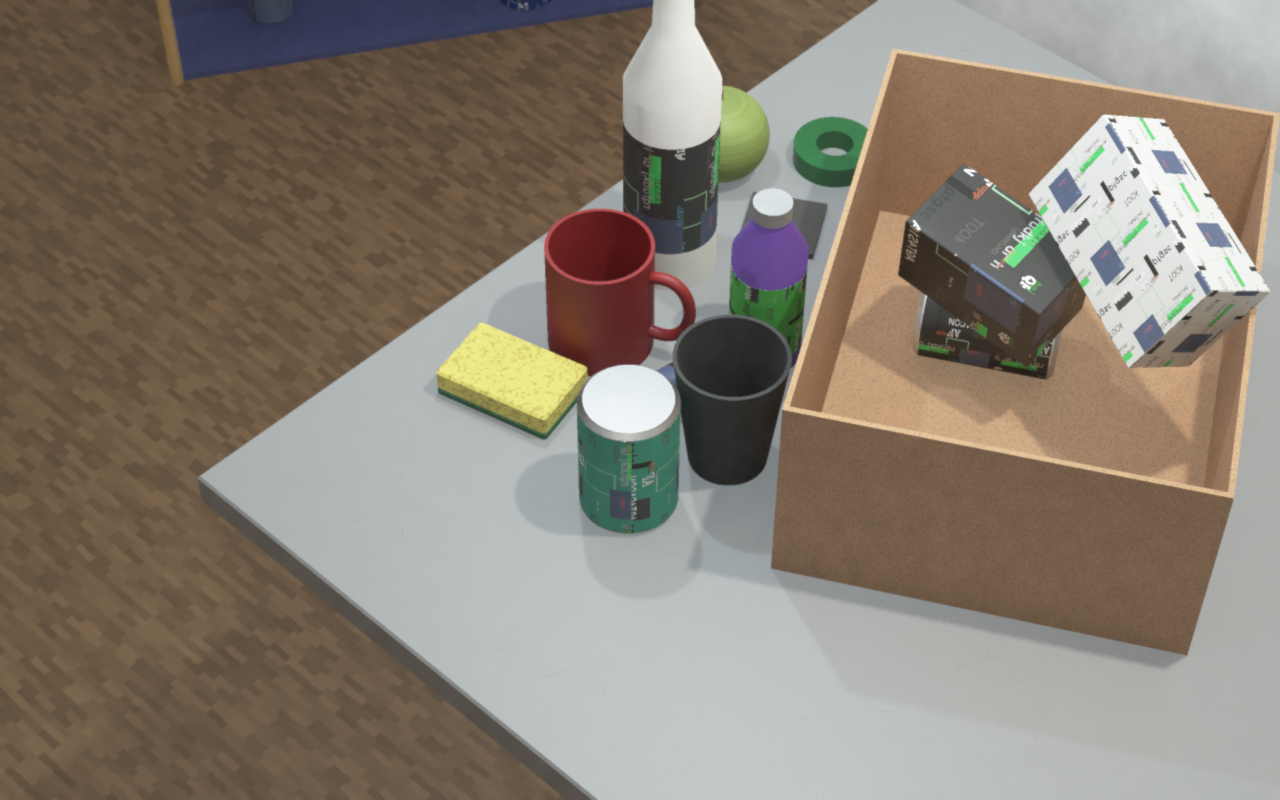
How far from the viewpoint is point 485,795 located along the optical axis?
2.446 metres

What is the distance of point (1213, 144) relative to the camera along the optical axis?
1.781 meters

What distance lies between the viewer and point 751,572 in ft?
5.444

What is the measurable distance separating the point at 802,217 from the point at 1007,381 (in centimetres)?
23.9

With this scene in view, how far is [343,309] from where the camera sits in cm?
294.7

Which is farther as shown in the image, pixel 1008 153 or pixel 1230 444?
pixel 1008 153

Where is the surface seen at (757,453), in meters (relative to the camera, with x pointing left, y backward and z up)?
(-0.087, -1.693, -0.040)

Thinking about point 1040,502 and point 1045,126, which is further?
point 1045,126

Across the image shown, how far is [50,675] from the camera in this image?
2.552m

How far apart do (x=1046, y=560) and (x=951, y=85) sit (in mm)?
427

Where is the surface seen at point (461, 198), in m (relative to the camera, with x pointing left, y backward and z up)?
(0.241, -3.092, 0.272)

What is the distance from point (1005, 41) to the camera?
2080mm

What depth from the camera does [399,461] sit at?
1731 millimetres

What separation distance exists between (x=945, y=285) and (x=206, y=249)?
1539 mm

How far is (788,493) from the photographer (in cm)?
159.7

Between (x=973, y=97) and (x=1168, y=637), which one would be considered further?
(x=973, y=97)

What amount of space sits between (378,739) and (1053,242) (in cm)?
111.8
